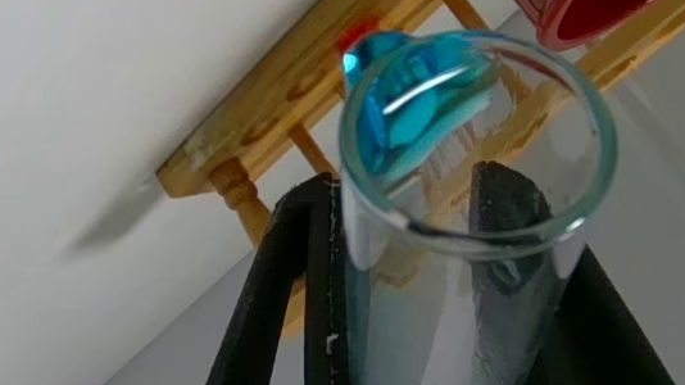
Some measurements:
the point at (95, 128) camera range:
11.1 in
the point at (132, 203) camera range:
14.3 in
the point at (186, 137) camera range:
13.3 in
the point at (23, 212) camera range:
11.8 in
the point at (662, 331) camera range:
18.5 in
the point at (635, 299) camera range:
18.7 in
